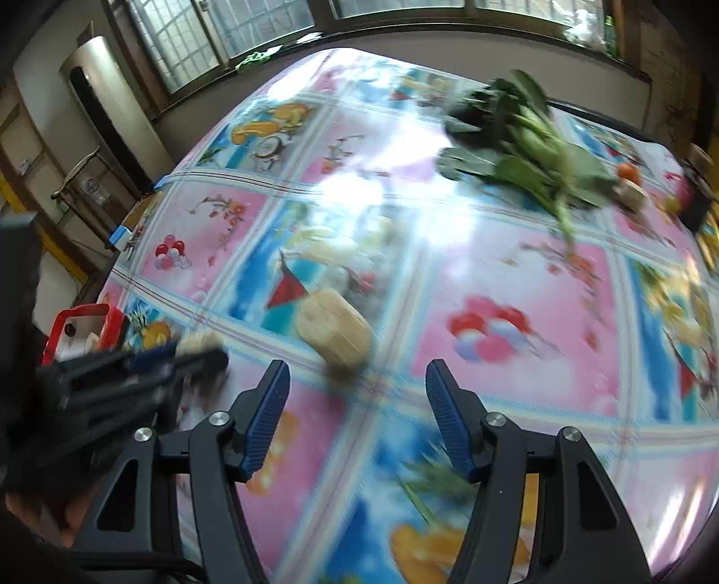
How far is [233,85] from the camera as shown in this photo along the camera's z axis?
1000 mm

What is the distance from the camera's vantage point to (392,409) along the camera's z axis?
0.128 meters

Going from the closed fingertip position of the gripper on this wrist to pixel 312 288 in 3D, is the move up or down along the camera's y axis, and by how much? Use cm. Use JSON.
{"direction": "up", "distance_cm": 4.2}

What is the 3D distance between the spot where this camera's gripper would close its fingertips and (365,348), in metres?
0.015

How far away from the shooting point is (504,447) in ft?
0.200

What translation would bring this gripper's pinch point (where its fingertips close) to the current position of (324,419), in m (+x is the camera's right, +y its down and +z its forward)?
(-0.018, 0.027, 0.003)

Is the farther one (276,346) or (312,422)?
(276,346)

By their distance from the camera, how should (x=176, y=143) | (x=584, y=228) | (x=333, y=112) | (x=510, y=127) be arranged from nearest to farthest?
(x=584, y=228), (x=510, y=127), (x=333, y=112), (x=176, y=143)

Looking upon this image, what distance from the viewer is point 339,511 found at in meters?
0.104

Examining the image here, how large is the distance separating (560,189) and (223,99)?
1.588m

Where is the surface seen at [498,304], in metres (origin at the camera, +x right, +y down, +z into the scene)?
(0.080, 0.004, 0.143)

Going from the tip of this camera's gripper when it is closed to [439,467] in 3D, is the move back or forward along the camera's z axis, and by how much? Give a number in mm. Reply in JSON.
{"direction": "back", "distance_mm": 22}

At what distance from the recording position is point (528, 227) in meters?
0.166

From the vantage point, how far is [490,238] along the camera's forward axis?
0.168m

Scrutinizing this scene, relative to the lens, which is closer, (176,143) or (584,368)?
(584,368)

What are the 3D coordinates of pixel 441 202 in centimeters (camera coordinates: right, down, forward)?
(6.5, -7.2, 19.6)

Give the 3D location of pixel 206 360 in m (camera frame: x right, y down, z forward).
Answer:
(-0.086, 0.037, 0.140)

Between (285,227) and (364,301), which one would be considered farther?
(285,227)

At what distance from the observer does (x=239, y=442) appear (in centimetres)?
6.9

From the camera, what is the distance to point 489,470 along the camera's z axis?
57mm

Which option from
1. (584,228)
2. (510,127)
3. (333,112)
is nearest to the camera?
(584,228)

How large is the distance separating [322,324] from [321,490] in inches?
3.32

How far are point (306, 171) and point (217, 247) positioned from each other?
0.113m

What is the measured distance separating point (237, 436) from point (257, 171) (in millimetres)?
260

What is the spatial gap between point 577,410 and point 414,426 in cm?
8.8

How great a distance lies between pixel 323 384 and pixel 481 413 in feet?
0.287

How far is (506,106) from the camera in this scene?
0.601ft
